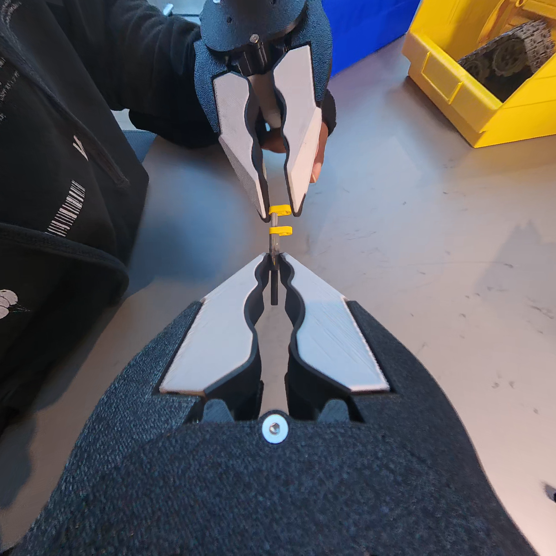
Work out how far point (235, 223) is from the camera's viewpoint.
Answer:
approx. 0.249 meters
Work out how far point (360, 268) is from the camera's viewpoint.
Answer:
approx. 0.222 meters
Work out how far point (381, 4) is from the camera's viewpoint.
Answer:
approx. 0.337 meters
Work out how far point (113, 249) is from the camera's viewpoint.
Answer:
approx. 0.203 meters
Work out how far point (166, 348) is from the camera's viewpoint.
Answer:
approx. 0.075 meters
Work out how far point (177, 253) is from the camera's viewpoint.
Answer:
approx. 0.234 meters
